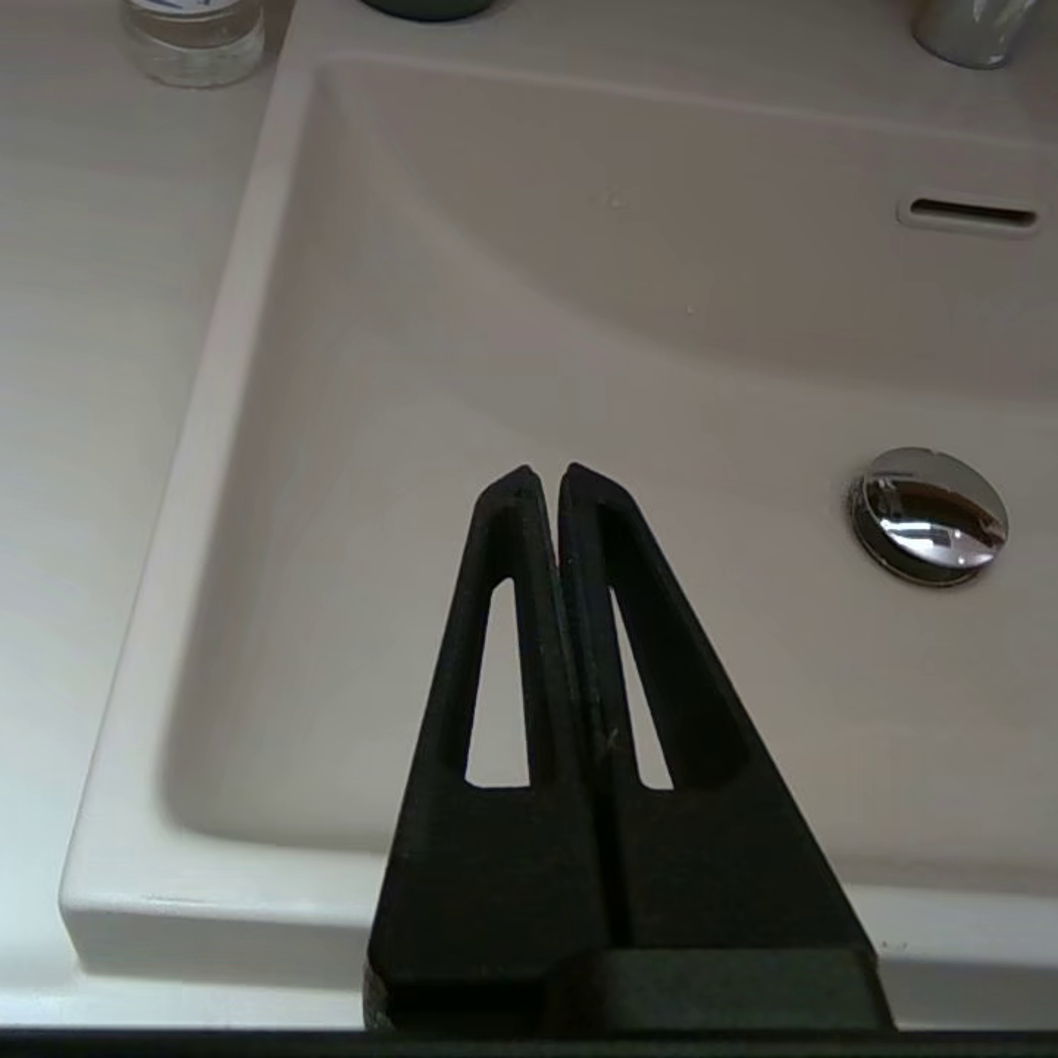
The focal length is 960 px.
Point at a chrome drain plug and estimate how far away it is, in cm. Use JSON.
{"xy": [925, 501], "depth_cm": 43.6}
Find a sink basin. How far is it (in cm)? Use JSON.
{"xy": [748, 266], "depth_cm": 44.1}
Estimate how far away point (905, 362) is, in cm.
46.8
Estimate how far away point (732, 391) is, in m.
0.468
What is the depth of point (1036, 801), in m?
0.372
